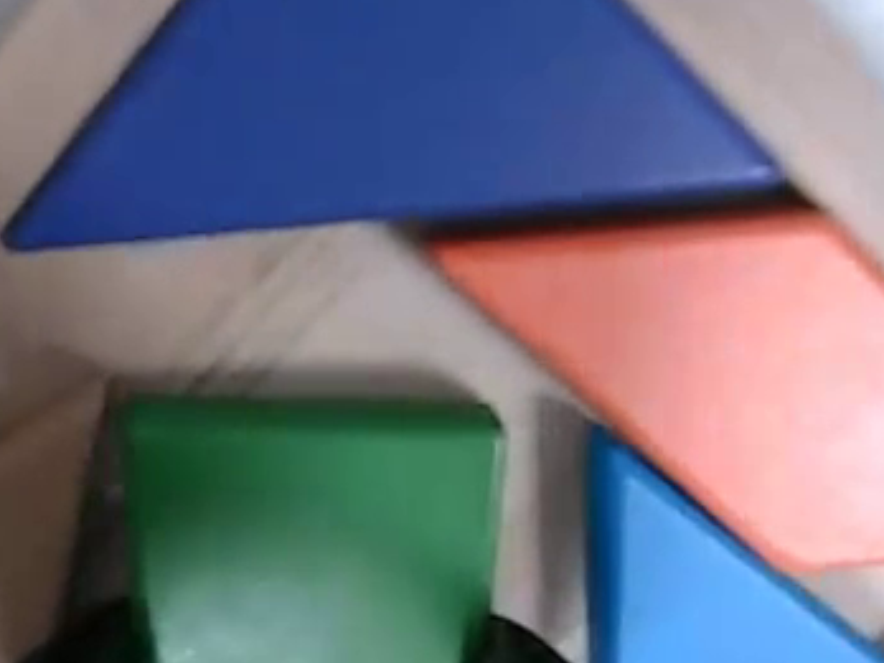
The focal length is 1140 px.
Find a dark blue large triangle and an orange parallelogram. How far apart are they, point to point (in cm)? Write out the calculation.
Dark blue large triangle: at (397, 64), depth: about 10.6 cm
Orange parallelogram: at (740, 372), depth: about 12.2 cm
Difference across the image: about 4.7 cm
Depth difference = 12.2 - 10.6 = 1.6 cm
Distance = sqrt(difference across the image^2 + depth difference^2) = sqrt(4.7^2 + 1.6^2) = 5.0 cm
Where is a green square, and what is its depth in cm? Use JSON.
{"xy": [308, 537], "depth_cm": 13.0}
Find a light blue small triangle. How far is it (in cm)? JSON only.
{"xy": [702, 626], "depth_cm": 14.0}
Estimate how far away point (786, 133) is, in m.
0.109
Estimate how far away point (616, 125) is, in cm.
10.8
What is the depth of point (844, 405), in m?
0.124
